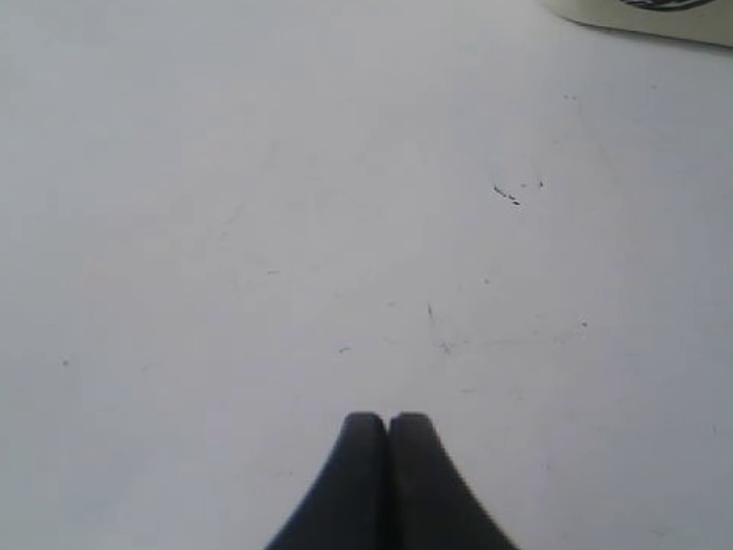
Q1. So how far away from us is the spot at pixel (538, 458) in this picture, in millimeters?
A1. 232

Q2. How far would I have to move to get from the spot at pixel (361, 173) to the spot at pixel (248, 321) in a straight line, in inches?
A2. 3.5

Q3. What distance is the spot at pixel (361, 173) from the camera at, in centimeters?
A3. 32.1

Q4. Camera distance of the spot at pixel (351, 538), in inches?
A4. 3.2

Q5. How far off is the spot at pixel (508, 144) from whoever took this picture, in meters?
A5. 0.334

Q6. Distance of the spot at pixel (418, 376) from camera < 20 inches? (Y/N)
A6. Y

